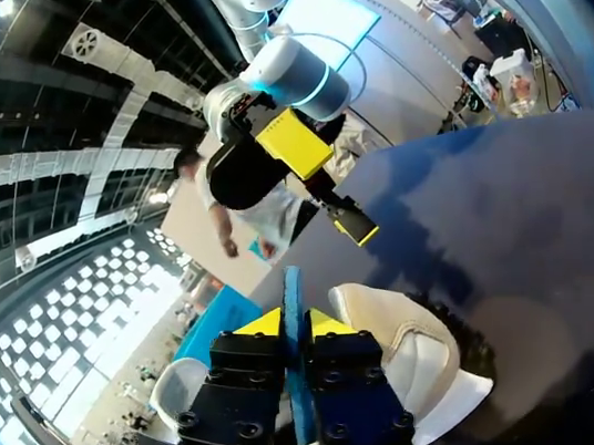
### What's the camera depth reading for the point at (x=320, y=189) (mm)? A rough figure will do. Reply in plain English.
The point at (x=320, y=189) appears at a camera distance of 231 mm.

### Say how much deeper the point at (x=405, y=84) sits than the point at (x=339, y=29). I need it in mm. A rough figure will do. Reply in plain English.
Relative to the camera, the point at (x=405, y=84) is deeper than the point at (x=339, y=29) by 529 mm.

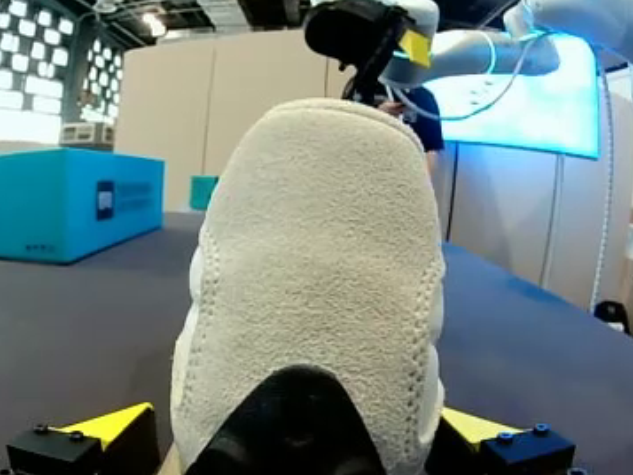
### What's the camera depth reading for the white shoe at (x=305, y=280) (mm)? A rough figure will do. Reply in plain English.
The white shoe at (x=305, y=280) appears at a camera distance of 58 mm.

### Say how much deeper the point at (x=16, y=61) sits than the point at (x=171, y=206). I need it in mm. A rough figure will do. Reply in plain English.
Relative to the camera, the point at (x=16, y=61) is deeper than the point at (x=171, y=206) by 1406 mm.

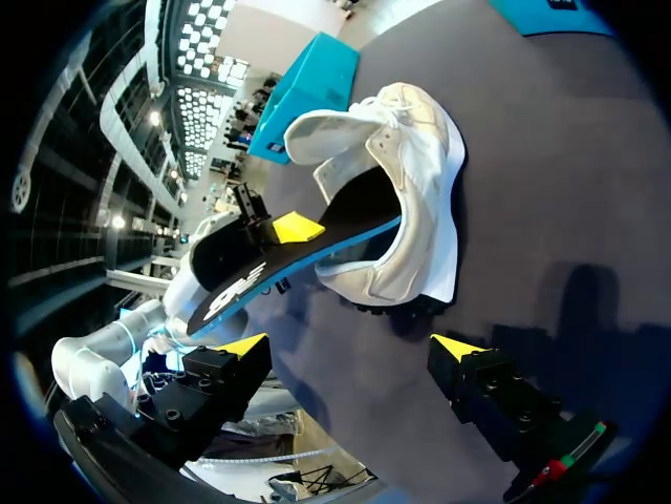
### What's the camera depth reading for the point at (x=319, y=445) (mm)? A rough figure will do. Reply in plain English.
The point at (x=319, y=445) appears at a camera distance of 1539 mm.

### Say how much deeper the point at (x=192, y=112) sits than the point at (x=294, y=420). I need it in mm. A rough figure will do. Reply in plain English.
Relative to the camera, the point at (x=192, y=112) is deeper than the point at (x=294, y=420) by 2746 mm.

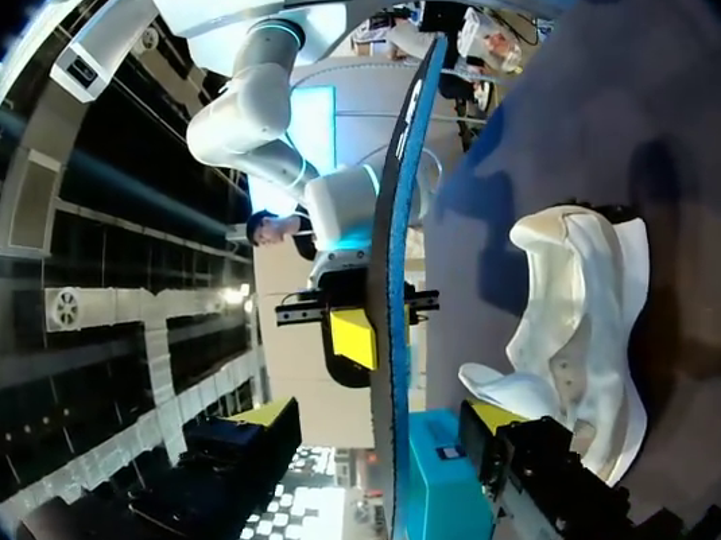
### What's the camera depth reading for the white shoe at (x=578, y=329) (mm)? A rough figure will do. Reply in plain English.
The white shoe at (x=578, y=329) appears at a camera distance of 141 mm.

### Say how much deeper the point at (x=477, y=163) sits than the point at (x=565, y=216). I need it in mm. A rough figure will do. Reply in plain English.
Relative to the camera, the point at (x=477, y=163) is deeper than the point at (x=565, y=216) by 357 mm.

